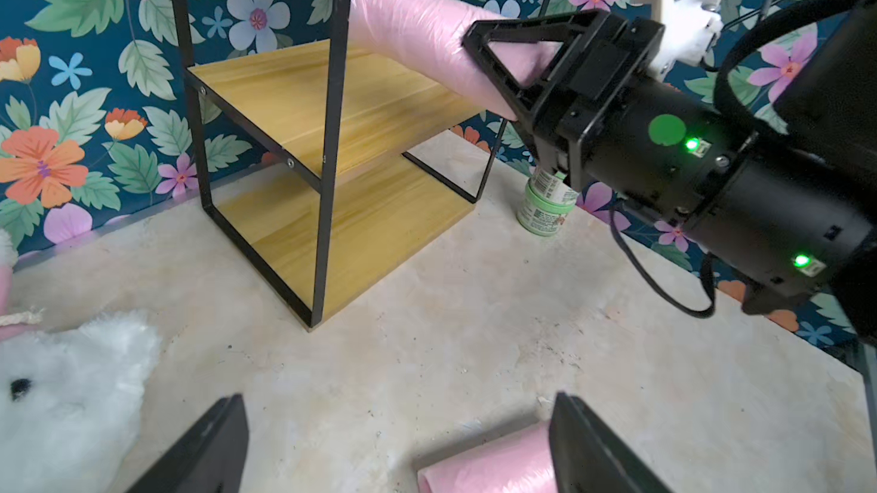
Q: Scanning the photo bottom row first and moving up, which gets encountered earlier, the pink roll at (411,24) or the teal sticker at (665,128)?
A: the teal sticker
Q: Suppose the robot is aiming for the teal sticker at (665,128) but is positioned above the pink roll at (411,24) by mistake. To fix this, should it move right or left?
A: right
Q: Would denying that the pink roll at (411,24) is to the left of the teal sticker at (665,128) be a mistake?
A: yes
